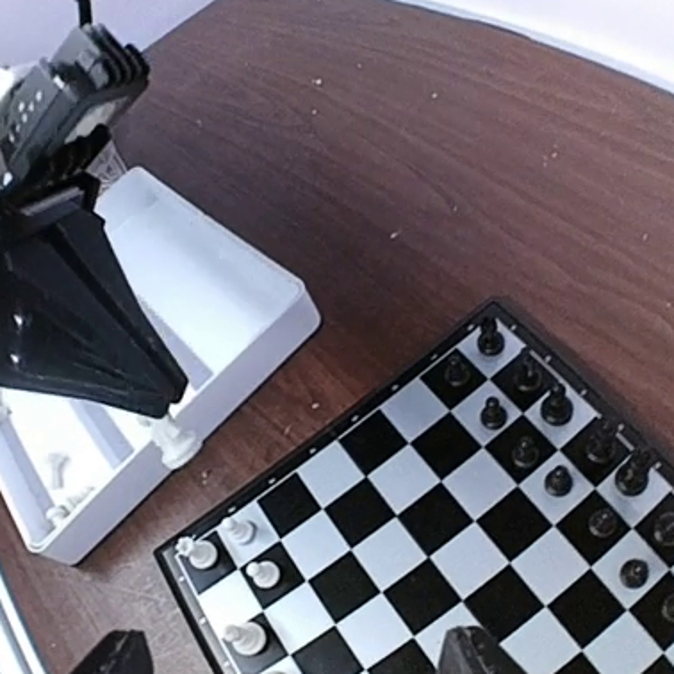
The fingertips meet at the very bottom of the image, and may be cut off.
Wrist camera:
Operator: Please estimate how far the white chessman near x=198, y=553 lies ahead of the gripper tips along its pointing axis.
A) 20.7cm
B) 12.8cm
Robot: A)
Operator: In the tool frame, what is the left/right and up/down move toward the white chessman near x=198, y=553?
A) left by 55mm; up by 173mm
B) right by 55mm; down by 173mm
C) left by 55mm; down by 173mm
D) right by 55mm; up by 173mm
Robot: C)
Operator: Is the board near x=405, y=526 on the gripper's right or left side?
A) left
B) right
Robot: B)
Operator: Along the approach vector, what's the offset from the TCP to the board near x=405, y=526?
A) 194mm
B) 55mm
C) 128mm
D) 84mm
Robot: A)
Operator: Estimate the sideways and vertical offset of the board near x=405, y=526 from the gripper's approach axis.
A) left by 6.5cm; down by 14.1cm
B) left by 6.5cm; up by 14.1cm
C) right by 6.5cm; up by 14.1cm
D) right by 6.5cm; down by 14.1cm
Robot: D)
